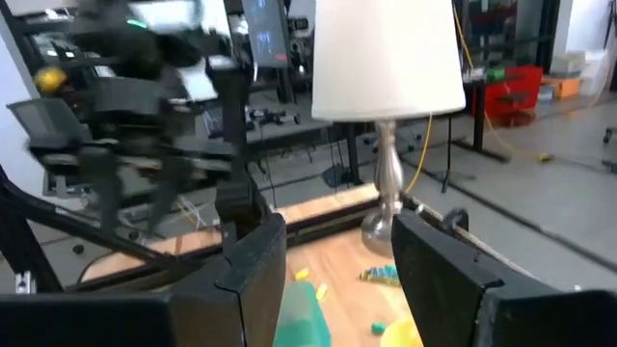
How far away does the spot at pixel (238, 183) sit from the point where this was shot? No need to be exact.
About 59 cm.
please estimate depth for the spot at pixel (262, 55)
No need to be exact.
About 119 cm.
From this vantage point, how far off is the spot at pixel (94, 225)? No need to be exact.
About 55 cm.
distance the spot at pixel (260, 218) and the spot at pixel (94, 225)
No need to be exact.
About 29 cm.
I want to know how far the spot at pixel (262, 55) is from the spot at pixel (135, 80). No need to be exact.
About 98 cm.
